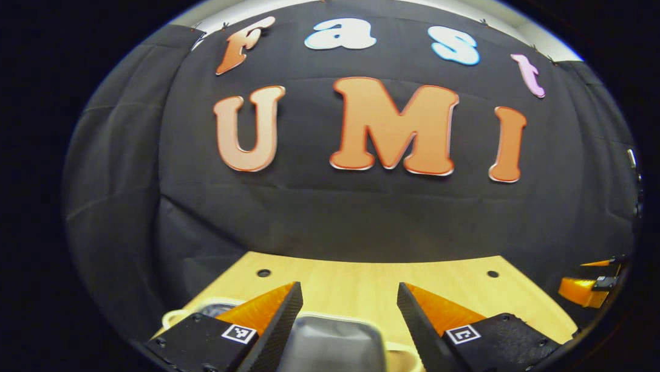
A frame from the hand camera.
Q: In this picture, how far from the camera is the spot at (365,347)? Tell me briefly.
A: 0.280 m or so.
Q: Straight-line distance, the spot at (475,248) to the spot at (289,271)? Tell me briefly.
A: About 0.722 m.
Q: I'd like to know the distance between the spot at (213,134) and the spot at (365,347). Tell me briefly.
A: I'd say 0.886 m.
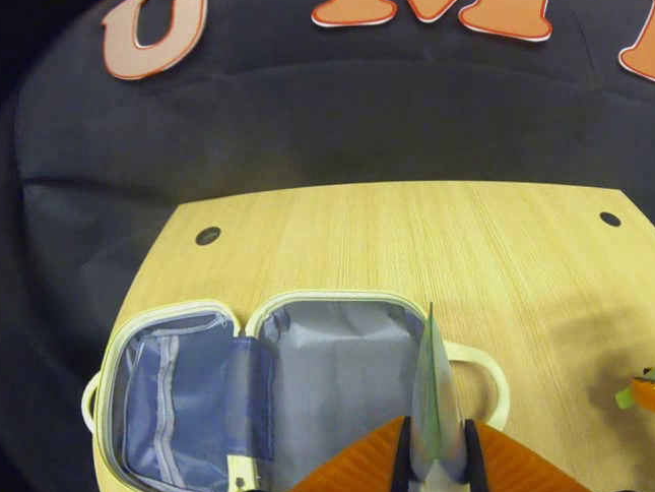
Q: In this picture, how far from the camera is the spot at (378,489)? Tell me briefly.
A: 0.072 m or so.
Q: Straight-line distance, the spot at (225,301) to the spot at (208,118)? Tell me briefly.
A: About 0.388 m.
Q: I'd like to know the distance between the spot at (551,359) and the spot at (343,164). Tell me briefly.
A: I'd say 0.559 m.
